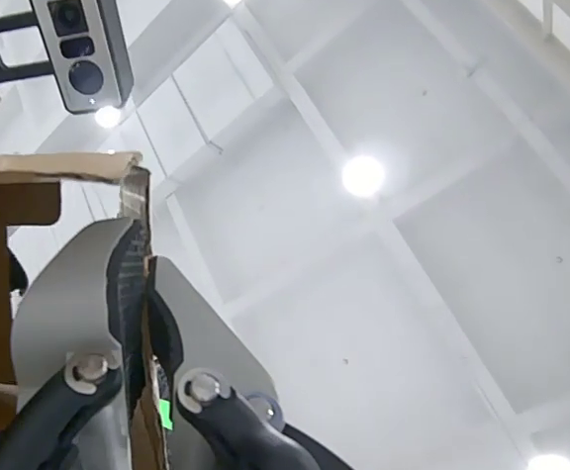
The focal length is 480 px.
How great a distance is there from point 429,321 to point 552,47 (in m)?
2.769

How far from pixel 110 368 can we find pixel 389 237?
5304mm

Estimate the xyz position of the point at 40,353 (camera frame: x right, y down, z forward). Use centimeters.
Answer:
(-4.9, 2.4, 8.8)

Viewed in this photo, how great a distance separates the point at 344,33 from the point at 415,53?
0.768m

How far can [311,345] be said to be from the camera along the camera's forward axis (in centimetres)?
534.9

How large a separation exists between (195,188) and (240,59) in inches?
64.61

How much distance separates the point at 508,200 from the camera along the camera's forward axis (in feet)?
16.882

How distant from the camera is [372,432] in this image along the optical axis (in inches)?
200.51

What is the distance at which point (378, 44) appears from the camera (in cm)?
552.3

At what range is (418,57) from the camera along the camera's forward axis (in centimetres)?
542.7

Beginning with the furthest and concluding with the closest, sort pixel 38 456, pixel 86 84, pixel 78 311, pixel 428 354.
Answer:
pixel 428 354
pixel 86 84
pixel 78 311
pixel 38 456

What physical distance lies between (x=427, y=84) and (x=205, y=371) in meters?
5.687

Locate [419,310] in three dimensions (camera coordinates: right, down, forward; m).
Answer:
(1.297, 0.754, 5.158)

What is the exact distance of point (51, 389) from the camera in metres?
0.080

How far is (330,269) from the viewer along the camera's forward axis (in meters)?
5.390

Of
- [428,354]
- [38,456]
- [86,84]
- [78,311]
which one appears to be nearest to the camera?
[38,456]

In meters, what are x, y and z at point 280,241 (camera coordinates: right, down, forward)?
(-0.053, 0.080, 5.592)

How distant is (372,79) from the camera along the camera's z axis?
551.8 centimetres

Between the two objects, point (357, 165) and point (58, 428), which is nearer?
point (58, 428)

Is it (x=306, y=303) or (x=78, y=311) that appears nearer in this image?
(x=78, y=311)

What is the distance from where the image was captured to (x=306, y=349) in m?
5.351

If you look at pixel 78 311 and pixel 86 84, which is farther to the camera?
pixel 86 84

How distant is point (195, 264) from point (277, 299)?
44.57 inches
